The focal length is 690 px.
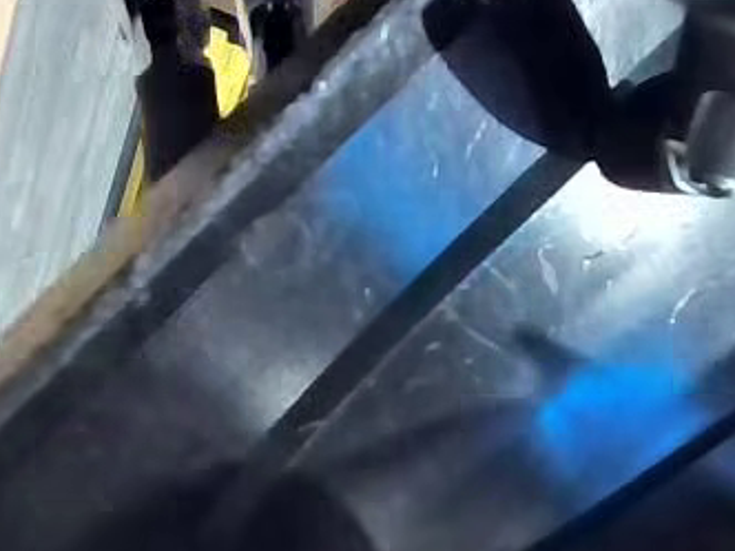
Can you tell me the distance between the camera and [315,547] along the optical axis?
203 millimetres

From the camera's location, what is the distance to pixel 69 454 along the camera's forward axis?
0.482 ft

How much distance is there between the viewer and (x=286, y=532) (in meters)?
0.195

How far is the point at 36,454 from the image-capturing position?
5.57 inches

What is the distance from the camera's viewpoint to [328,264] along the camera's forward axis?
0.523ft

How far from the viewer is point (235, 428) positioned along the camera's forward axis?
17.1 cm

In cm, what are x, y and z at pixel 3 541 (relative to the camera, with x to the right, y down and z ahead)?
(-7.7, 5.6, 14.8)

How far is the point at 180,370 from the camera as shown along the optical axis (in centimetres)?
15.3

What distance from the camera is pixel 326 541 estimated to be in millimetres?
205

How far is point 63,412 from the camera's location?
0.140 m
